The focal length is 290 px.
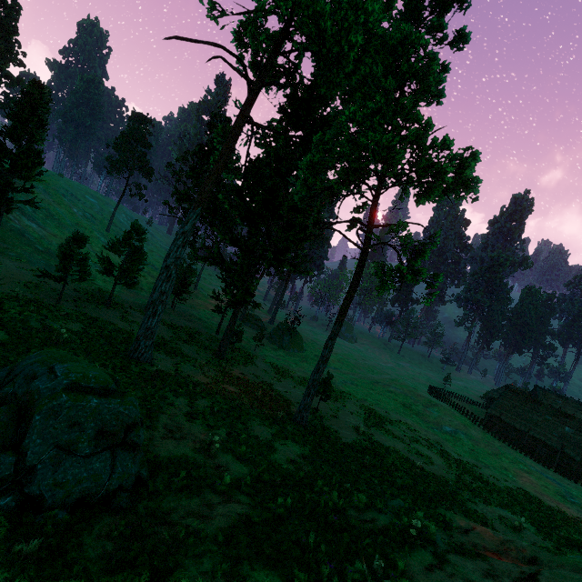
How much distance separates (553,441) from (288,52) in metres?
58.6

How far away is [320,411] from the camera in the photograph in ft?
85.4

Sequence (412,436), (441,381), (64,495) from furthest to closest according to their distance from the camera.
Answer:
(441,381) > (412,436) > (64,495)

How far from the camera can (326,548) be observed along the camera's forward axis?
289 inches

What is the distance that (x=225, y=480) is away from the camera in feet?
29.7

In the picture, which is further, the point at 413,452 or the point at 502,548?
the point at 413,452

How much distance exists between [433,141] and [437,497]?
1872 centimetres

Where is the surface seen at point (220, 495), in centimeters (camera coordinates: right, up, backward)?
(-210, -609, -869)

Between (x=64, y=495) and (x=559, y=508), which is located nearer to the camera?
(x=64, y=495)

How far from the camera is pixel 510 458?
34406 mm

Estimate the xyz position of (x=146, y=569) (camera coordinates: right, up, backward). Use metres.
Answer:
(-2.62, -5.07, -5.30)

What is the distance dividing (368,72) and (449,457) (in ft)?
107

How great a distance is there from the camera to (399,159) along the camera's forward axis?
13.7 meters

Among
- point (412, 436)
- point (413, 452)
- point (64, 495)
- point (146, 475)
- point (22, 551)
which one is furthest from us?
point (412, 436)

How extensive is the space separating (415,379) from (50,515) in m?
68.5

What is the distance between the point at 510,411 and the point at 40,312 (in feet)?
206

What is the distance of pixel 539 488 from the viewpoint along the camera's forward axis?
95.3 ft

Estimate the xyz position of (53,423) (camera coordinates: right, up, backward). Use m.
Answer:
(-5.45, -3.03, -6.67)

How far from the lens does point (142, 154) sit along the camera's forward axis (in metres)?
57.3

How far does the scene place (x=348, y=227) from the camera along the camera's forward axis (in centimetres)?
2262

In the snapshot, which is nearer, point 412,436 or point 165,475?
point 165,475

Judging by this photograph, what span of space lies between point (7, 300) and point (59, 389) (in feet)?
58.2

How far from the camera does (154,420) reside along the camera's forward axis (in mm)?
12125
